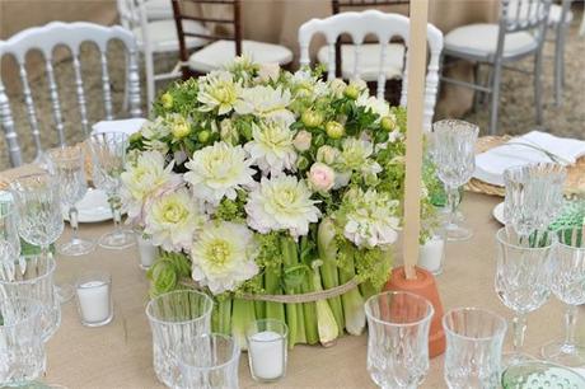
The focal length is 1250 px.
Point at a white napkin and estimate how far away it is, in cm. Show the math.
Location: (118, 126)
Endpoints: (92, 129), (146, 121)
Span in pixels = √((146 - 92)² + (129 - 121)²) = 55 px
Physical span ≈ 10.1 cm
Distance = focal length × physical span / span in pixels = 1250 × 10.1 / 55 = 229.5 cm
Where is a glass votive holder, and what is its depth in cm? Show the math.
Location: (267, 350)
Endpoints: (267, 319), (267, 382)
Span in pixels = 382 - 319 = 63 px
Physical span ≈ 7.6 cm
Distance = focal length × physical span / span in pixels = 1250 × 7.6 / 63 = 150.8 cm
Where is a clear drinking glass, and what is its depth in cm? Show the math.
Location: (523, 280)
Endpoints: (516, 362), (527, 237)
Span in pixels = √((527 - 516)² + (362 - 237)²) = 125 px
Physical span ≈ 15.7 cm
Distance = focal length × physical span / span in pixels = 1250 × 15.7 / 125 = 157.0 cm
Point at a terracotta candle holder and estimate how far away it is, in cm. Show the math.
Location: (426, 293)
Endpoints: (401, 266), (444, 351)
Span in pixels = √((444 - 401)² + (351 - 266)²) = 95 px
Physical span ≈ 12.0 cm
Distance = focal length × physical span / span in pixels = 1250 × 12.0 / 95 = 157.9 cm
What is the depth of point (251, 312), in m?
1.581
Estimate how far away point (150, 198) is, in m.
1.551
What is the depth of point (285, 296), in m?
1.570
